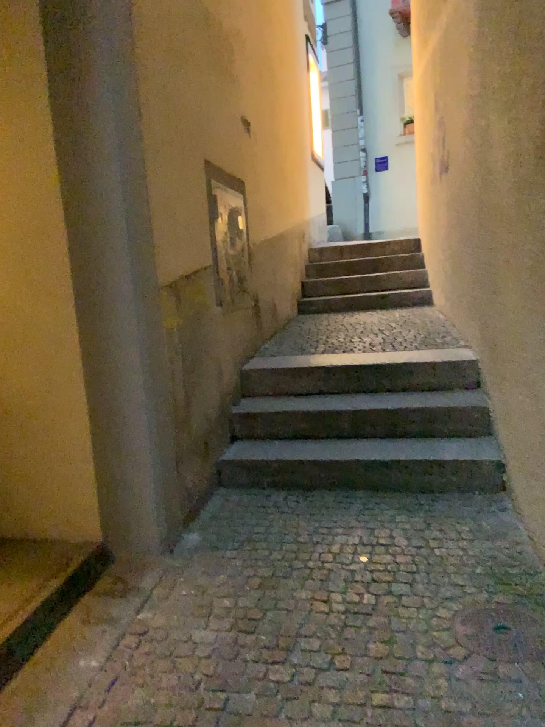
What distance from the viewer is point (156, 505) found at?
7.80ft

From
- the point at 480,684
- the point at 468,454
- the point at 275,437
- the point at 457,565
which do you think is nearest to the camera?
the point at 480,684

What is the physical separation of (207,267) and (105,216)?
0.86 meters

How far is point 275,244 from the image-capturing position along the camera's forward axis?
477cm

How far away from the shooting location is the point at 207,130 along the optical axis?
3109 millimetres

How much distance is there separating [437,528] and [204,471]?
1.10 m

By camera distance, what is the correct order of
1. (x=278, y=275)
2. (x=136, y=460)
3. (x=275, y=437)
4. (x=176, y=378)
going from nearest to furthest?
(x=136, y=460), (x=176, y=378), (x=275, y=437), (x=278, y=275)

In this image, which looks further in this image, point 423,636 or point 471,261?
point 471,261

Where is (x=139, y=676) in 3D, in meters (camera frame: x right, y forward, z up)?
(-0.37, 1.71, -0.91)

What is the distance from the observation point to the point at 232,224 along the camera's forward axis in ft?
11.6

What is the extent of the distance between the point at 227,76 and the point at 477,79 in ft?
4.61

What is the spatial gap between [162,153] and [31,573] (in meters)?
1.70

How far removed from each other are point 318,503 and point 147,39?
7.02 feet

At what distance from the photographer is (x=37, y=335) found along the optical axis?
238cm

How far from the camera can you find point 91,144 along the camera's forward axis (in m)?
2.22

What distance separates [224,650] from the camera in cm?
181

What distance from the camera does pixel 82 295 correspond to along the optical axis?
231cm

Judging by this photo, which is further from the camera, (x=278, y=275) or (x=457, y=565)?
(x=278, y=275)

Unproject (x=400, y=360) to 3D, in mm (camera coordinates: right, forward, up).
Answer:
(766, 3580, -31)

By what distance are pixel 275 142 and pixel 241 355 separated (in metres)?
2.08

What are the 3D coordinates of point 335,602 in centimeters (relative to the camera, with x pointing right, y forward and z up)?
(22, 204, -83)

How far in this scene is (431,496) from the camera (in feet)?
9.31

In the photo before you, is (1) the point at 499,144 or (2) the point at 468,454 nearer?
(1) the point at 499,144
